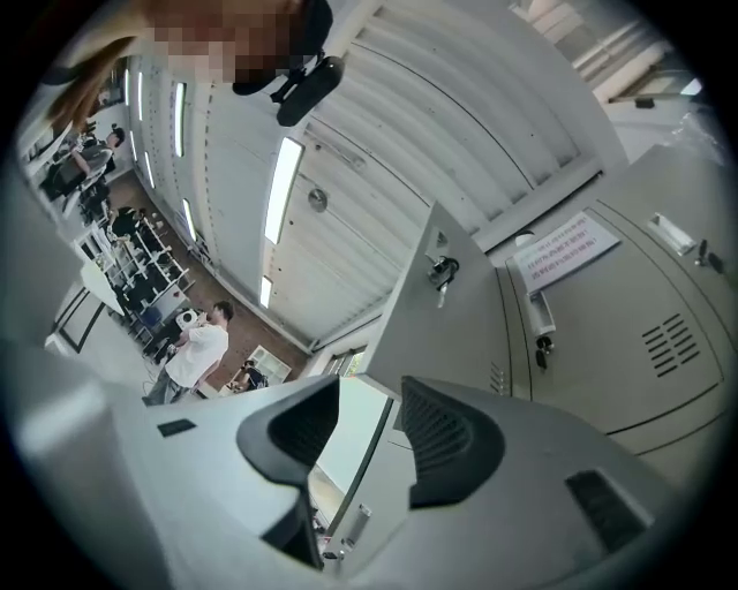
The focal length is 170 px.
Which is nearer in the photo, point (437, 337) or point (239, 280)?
point (437, 337)

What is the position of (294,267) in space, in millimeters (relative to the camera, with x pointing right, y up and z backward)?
(-1259, 367, -2745)

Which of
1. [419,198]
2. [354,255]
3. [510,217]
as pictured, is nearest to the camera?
[510,217]

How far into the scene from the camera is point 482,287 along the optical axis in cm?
29.0

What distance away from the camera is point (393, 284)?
2122 millimetres

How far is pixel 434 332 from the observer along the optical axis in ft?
0.527

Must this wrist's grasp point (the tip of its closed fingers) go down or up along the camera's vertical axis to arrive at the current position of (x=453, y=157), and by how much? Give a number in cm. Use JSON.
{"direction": "up", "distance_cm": 103.7}

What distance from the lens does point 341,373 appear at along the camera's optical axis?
2.888 meters

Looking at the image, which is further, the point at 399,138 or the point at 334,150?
the point at 334,150

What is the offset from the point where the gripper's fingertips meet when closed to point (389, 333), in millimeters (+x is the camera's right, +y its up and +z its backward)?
(22, 19, -25)

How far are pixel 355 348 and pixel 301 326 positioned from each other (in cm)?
205.9

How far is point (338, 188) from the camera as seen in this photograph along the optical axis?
5.075ft

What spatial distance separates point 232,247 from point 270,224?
253.4 centimetres

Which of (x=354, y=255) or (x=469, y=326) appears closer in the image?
(x=469, y=326)

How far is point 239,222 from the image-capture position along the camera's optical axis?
258.6 centimetres

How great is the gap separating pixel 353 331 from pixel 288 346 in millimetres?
2601

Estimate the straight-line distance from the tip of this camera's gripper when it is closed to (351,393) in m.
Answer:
2.514

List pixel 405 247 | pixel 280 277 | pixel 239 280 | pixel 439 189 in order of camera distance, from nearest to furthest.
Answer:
pixel 439 189 → pixel 405 247 → pixel 280 277 → pixel 239 280

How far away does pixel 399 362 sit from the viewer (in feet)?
0.410

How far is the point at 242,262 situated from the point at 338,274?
271.5 centimetres

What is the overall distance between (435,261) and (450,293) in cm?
4.7

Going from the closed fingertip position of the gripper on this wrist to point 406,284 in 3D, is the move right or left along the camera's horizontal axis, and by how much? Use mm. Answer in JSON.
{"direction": "right", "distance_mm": 43}

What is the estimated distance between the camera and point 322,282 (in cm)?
272.2

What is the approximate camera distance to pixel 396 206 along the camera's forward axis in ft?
4.842

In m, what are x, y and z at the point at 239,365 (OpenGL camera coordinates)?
(-3.201, -1.862, -3.458)

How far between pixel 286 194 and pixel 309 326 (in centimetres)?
346.1

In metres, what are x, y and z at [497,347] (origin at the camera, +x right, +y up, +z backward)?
(0.202, -0.092, -0.233)
